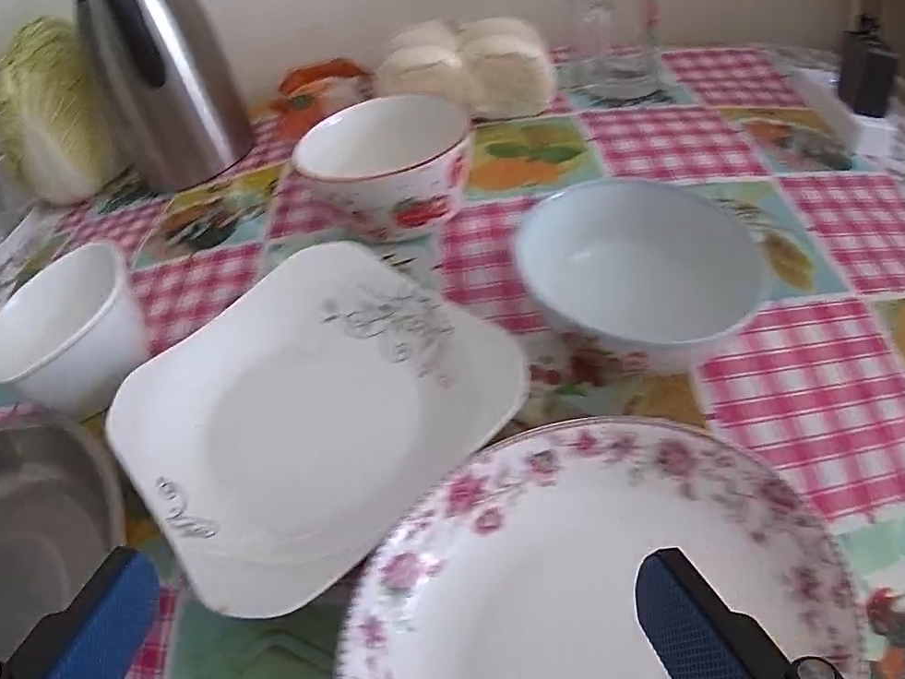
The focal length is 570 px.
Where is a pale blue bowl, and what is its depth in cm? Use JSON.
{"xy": [640, 277], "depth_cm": 25.2}
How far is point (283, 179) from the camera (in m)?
0.440
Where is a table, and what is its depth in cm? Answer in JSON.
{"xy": [857, 347], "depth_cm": 22.2}
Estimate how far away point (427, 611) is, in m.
0.195
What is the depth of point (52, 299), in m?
0.338
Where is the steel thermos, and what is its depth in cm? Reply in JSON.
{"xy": [156, 52], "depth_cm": 35.5}
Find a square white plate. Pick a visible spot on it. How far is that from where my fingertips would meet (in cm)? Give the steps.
Where the fingertips would meet: at (398, 546), depth ≈ 12.9 cm
Square white plate: at (313, 422), depth ≈ 27.0 cm
Forward = object depth − fingertip depth = 27.0 − 12.9 = 14.1 cm
Right of the fingertips ≈ -4.0 cm
Down from the fingertips ≈ -2.2 cm
Total distance = √(forward² + right² + down²) = √(14.1² + (-4.0)² + (-2.2)²) = 14.8 cm
